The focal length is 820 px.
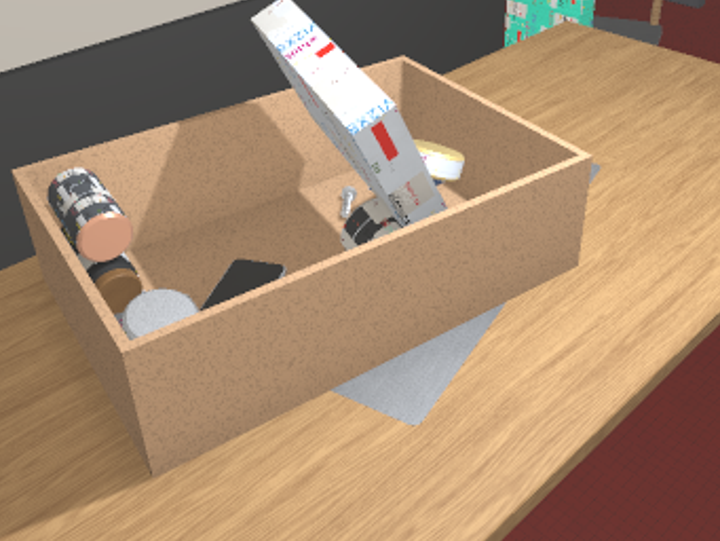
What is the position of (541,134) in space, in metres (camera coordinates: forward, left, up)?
(1.047, -0.236, 0.178)

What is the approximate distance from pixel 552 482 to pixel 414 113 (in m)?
0.643

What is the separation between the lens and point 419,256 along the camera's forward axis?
909 mm

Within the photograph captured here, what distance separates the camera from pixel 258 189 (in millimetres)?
1230

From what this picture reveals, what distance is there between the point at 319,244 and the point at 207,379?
37.5 cm

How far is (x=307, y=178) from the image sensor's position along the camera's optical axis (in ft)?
4.171

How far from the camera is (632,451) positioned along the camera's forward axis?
6.032 feet

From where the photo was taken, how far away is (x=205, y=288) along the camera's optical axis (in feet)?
3.565

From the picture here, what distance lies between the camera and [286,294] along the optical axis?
2.706ft

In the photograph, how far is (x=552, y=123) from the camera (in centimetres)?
142.9

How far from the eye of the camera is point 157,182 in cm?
112.8

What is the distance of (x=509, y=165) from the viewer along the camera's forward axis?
1127mm

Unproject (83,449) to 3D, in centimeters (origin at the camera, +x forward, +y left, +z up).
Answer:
(88.5, 28.9, -18.4)

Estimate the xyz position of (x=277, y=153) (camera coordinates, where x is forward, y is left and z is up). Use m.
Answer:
(1.215, 0.123, 0.176)

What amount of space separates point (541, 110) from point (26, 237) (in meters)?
0.917

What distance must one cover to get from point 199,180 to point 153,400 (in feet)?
1.460
